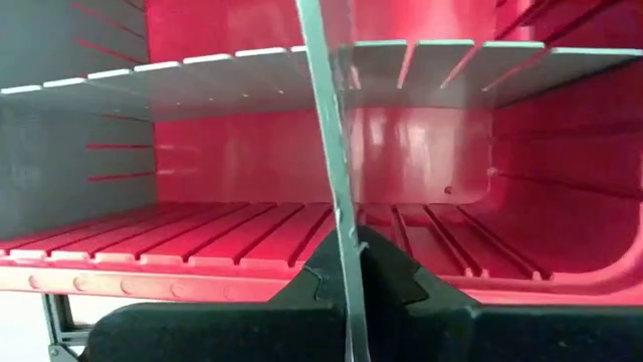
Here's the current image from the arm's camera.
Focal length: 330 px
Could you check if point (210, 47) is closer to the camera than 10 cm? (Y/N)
N

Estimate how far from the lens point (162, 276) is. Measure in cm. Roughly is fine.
16 cm, roughly.

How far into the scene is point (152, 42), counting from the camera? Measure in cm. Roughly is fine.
About 31 cm.

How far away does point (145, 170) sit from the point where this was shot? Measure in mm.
303 mm.

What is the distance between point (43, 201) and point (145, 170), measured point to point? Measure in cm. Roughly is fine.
About 9 cm apart.

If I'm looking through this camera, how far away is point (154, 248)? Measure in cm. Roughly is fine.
19 cm.

